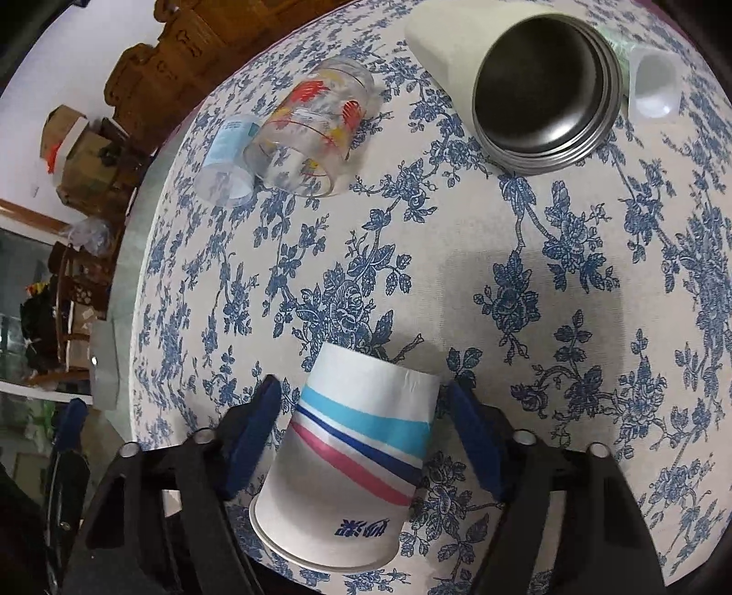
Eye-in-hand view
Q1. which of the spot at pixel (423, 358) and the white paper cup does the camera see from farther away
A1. the spot at pixel (423, 358)

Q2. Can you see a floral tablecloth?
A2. yes

